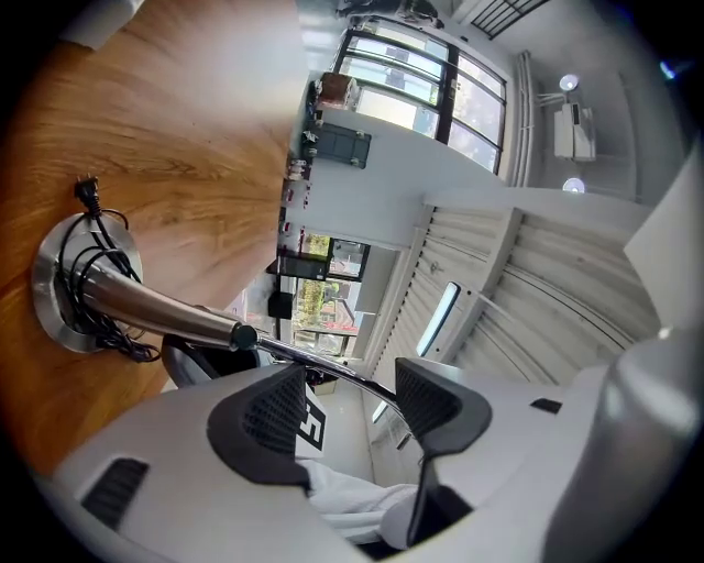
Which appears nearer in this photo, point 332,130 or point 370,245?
point 332,130

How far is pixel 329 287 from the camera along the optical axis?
13.089 ft

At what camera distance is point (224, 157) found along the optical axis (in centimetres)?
28.1

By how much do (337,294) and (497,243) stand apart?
336.4 cm

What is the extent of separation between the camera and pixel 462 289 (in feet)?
7.045

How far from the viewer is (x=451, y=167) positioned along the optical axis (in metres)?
2.820

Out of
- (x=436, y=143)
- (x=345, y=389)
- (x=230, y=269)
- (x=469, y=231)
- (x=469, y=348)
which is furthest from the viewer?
(x=345, y=389)

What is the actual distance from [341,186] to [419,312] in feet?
9.443

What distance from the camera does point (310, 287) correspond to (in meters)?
3.953

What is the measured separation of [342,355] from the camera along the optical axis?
16.215 ft

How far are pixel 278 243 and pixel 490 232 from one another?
3.393 m

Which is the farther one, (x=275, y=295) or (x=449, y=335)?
(x=275, y=295)

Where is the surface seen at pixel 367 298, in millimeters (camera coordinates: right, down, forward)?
(418, 470, 4177)

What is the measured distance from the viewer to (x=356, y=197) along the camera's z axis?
2.984 metres

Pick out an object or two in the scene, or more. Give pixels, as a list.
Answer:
- wooden table (187, 144)
- black cord (99, 252)

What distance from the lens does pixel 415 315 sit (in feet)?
10.796

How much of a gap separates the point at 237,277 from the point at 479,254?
2553 millimetres

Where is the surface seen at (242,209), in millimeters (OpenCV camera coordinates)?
(-332, -216, 432)
